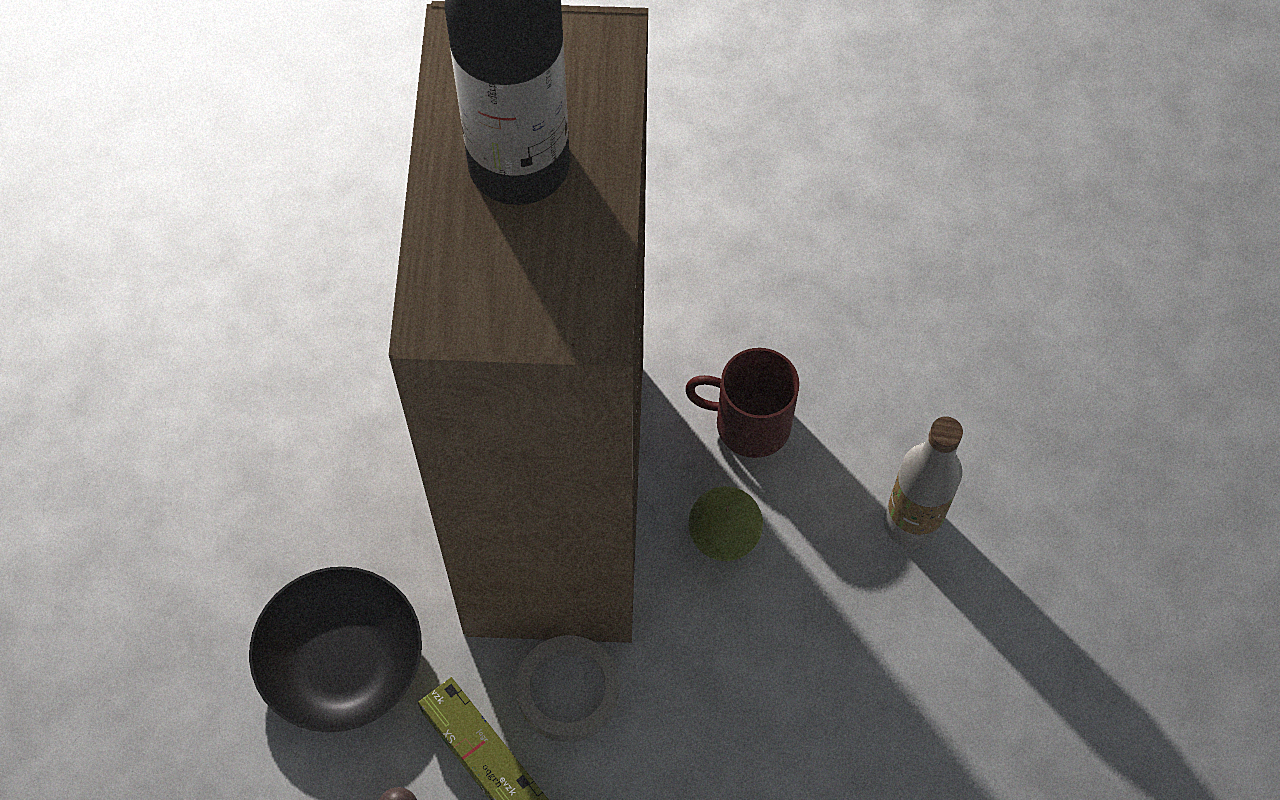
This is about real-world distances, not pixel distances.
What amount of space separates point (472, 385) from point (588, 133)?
21.2 centimetres

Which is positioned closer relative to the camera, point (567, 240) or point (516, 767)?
point (567, 240)

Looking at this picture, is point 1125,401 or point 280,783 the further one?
point 1125,401

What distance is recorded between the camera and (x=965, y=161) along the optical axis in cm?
208.7

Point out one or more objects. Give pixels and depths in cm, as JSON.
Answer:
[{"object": "mug", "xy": [754, 394], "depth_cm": 195.2}]

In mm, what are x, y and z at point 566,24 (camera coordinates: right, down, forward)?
(-57, -291, 1394)

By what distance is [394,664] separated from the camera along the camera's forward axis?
181.4 cm

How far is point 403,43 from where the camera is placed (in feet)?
7.070

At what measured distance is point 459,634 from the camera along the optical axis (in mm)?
1838

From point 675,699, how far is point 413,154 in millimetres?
704

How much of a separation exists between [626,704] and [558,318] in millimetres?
640

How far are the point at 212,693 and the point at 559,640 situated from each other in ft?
1.159

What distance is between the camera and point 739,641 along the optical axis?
1.836 m

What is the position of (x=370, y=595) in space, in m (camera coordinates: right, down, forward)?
(-0.275, 0.200, 1.837)

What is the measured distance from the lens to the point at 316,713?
1787 millimetres

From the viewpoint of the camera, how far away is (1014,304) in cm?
200.6

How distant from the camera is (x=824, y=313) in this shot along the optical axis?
78.74 inches

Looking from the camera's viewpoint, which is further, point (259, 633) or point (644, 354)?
point (644, 354)
